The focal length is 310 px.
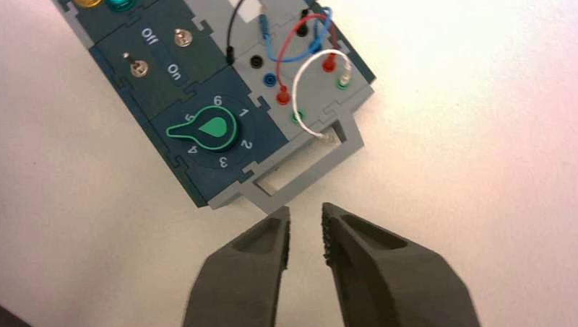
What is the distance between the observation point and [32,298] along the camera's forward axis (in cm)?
37.7

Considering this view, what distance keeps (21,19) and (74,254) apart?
1.035 ft

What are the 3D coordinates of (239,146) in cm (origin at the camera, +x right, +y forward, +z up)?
(-4.8, 30.0, 1.7)

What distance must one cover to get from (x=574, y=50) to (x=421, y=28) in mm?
196

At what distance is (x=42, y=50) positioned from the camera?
0.40 meters

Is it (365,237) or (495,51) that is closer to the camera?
(365,237)

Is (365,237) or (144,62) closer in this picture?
(365,237)

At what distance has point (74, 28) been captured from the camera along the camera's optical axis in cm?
30.8

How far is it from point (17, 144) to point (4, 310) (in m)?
0.21

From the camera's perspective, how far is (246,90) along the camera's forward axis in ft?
1.00

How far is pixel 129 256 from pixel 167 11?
290mm

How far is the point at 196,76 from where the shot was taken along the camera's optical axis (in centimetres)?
30.4

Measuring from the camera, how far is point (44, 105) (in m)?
0.39

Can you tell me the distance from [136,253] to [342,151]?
0.28m

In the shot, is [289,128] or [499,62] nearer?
[289,128]

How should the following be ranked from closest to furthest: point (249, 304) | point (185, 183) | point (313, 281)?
point (249, 304) < point (185, 183) < point (313, 281)

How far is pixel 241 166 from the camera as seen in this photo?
29.8 cm

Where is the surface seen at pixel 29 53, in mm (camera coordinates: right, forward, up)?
(-340, 395, 144)

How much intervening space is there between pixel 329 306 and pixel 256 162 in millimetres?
209

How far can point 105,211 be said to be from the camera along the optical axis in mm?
383

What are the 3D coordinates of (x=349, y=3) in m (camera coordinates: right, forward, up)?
(0.078, 0.397, 0.208)

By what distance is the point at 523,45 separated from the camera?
0.39m

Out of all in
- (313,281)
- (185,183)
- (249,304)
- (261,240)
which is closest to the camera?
(249,304)
